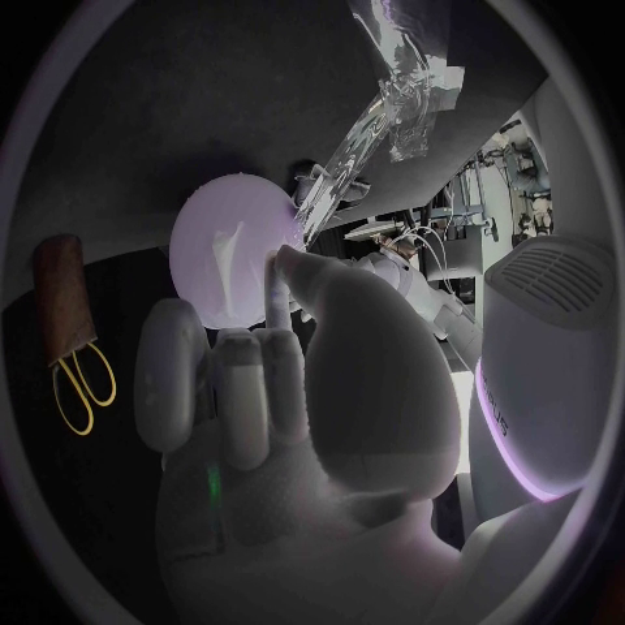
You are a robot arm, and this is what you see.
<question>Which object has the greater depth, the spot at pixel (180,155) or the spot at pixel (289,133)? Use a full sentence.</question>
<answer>When the spot at pixel (180,155) and the spot at pixel (289,133) are compared by camera distance, the farther is the spot at pixel (289,133).</answer>
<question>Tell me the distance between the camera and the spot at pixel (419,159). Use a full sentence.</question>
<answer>The distance between the camera and the spot at pixel (419,159) comes out to 0.218 m.</answer>
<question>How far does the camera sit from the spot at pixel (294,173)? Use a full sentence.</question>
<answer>In camera coordinates, the spot at pixel (294,173) has a depth of 0.223 m.</answer>
